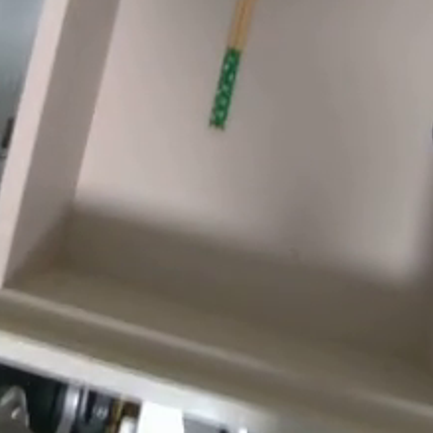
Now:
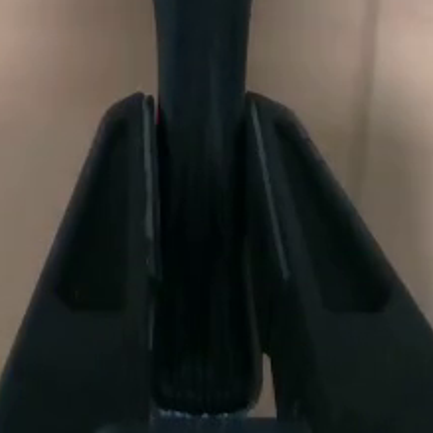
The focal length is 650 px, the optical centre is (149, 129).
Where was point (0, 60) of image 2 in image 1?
out of view
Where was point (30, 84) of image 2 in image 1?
out of view
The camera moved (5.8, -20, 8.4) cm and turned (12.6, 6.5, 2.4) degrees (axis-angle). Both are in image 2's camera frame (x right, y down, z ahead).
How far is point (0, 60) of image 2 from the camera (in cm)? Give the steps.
In image 1: out of view, so can't triangulate
Estimated depth ≈ 14.7 cm
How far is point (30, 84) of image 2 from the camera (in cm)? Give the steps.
In image 1: out of view, so can't triangulate
Estimated depth ≈ 14.5 cm
